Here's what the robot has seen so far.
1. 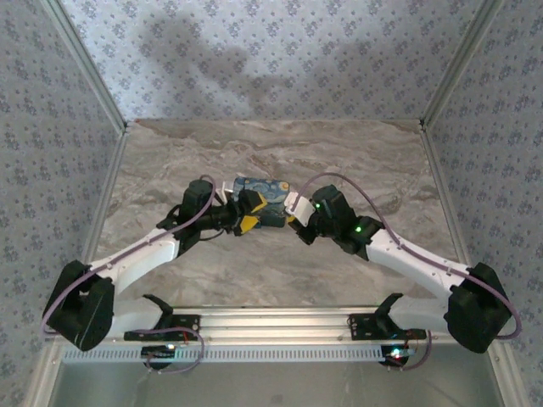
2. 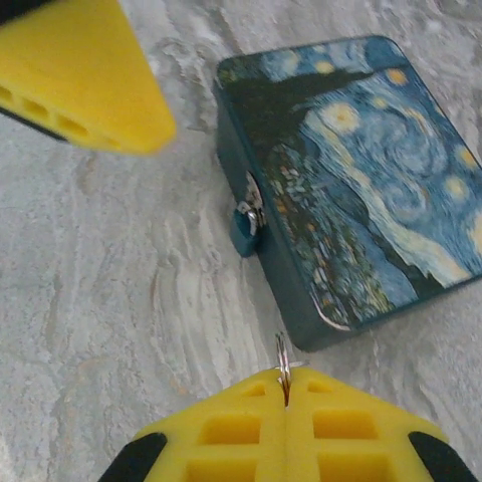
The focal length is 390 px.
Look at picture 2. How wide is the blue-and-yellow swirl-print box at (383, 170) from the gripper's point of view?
about 14.5 cm

